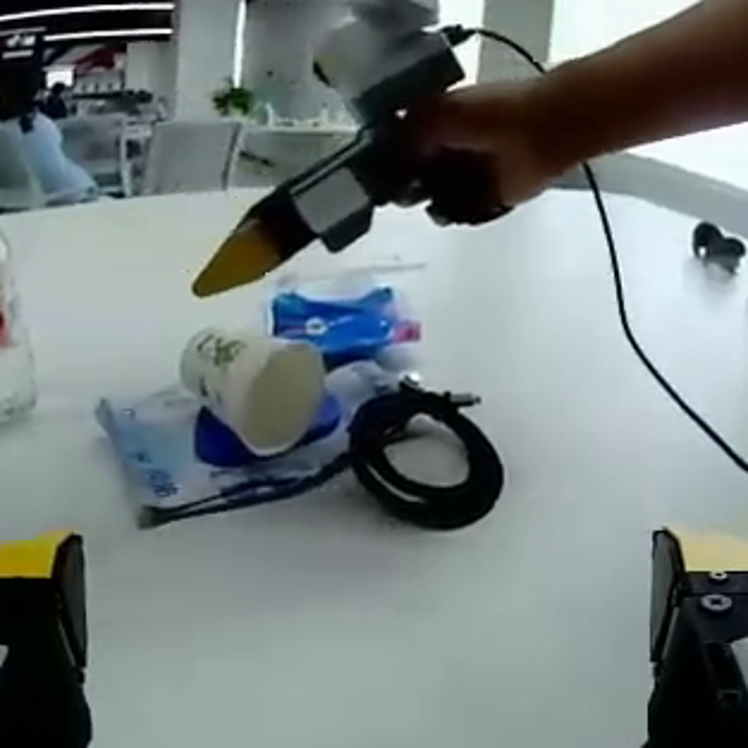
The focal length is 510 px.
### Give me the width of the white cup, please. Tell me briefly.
Just about 6.6 centimetres.

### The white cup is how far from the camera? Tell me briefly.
29.3 centimetres from the camera.

